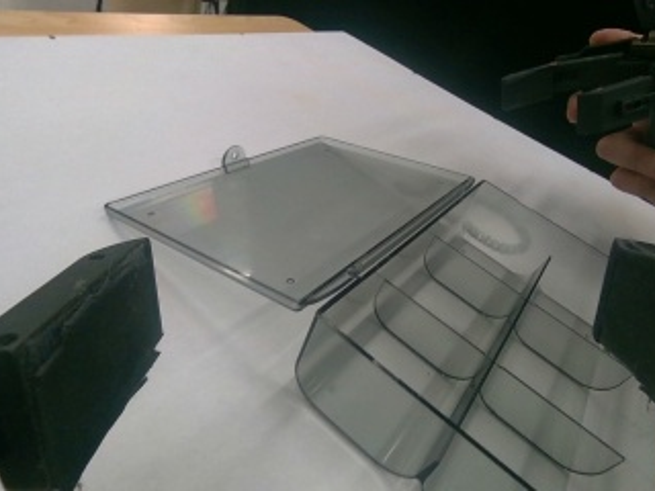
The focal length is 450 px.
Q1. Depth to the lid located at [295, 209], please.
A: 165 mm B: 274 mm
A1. B

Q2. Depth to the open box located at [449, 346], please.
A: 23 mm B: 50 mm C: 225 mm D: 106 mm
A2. C

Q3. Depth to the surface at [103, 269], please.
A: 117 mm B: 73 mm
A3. B

